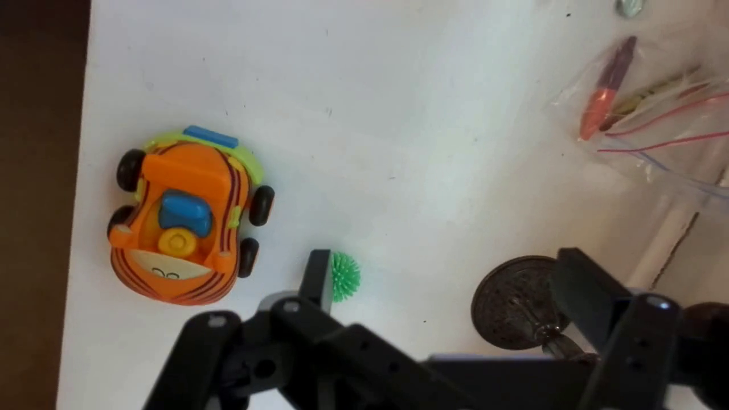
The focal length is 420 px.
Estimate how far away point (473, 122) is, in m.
0.298
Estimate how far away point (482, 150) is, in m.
0.306
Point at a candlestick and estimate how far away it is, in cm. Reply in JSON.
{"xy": [512, 302], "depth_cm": 34.9}
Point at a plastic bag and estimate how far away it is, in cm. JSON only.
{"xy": [637, 107], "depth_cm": 30.1}
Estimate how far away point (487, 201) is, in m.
0.322
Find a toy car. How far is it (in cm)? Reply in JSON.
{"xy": [183, 228], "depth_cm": 25.4}
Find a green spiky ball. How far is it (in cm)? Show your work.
Pixel: (345, 277)
Edge pixels: (346, 254), (346, 299)
Size in pixels = 299 - 254 = 45 px
True size ≈ 3.2 cm
Distance = focal length × true size / size in pixels = 420 × 3.2 / 45 = 29.9 cm
